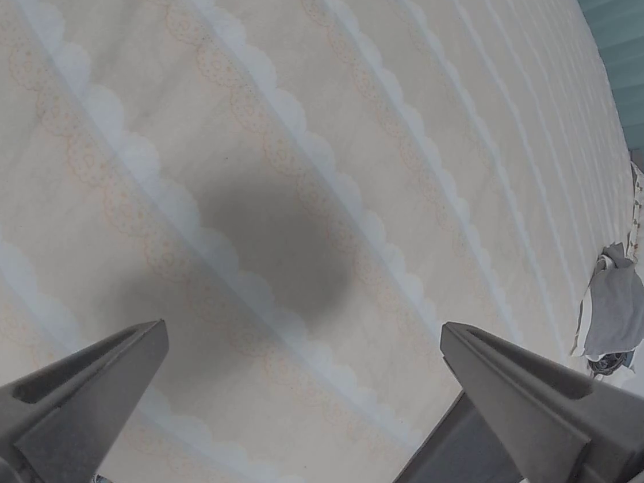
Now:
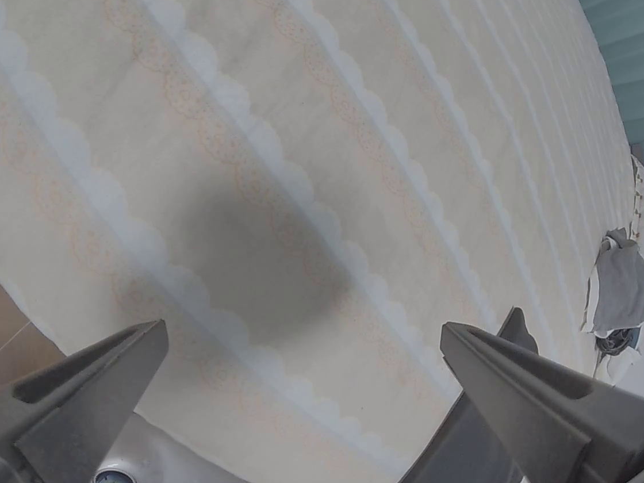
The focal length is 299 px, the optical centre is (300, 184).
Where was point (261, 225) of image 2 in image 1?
[176, 298]
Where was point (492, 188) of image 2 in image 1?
[468, 229]
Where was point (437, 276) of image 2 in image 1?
[395, 333]
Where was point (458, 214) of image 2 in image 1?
[423, 264]
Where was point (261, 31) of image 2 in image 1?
[179, 75]
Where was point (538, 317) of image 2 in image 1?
hidden
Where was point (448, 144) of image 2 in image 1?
[414, 185]
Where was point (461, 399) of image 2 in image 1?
[423, 449]
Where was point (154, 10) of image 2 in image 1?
[59, 63]
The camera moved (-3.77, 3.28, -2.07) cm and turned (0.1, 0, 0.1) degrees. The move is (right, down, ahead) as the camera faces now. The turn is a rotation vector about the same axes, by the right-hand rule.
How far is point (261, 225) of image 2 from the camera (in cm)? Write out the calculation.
Match in image 1: (176, 298)
Lens distortion: too large to triangulate
Depth by eye ≈ 14.8 cm
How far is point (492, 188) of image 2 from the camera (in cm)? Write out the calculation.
Match in image 1: (468, 229)
Lens distortion: too large to triangulate
Depth by eye ≈ 24.5 cm
